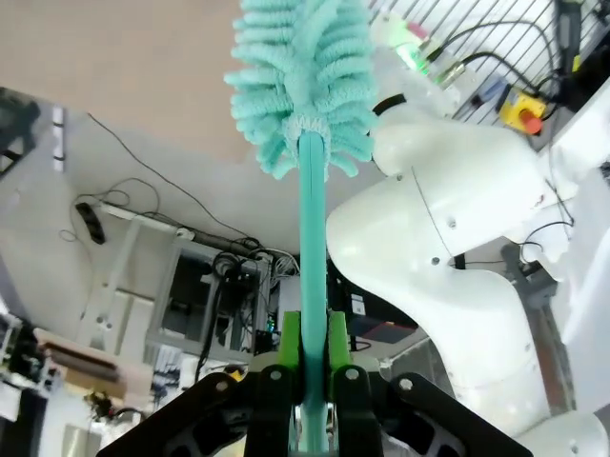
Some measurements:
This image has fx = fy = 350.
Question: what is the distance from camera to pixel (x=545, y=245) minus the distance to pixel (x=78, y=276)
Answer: -66.2 inches

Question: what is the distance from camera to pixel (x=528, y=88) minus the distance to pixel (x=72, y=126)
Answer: -32.4 inches

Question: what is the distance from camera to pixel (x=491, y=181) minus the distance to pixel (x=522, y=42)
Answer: -8.3 inches

